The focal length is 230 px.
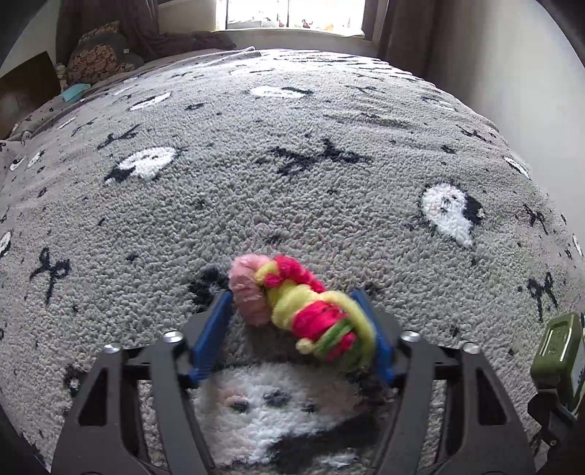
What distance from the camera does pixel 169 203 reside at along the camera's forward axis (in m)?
0.154

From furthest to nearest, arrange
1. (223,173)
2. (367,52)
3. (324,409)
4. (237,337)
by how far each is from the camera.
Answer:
(367,52)
(223,173)
(237,337)
(324,409)

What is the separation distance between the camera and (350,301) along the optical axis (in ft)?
0.289

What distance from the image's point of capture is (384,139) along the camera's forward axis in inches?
9.06

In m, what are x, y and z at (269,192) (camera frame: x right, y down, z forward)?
(-0.018, -0.032, 0.164)

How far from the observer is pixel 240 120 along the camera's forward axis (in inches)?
9.30

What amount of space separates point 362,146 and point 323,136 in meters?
0.042

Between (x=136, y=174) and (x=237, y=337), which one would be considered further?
(x=136, y=174)

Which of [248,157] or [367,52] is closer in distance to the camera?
[248,157]

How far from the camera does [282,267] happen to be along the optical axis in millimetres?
104

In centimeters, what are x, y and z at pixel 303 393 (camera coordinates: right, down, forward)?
(0.5, 7.4, 8.7)

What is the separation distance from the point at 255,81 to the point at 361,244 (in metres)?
0.368

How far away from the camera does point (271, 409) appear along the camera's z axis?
8.1cm

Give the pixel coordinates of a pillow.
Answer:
(95,58)

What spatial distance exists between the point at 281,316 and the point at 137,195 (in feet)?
0.532

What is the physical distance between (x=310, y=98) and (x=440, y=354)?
34.0 cm

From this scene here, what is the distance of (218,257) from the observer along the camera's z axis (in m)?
0.130

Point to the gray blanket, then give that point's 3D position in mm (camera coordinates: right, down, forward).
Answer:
(293, 183), at (0, -40, 172)

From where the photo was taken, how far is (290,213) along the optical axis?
0.153 metres
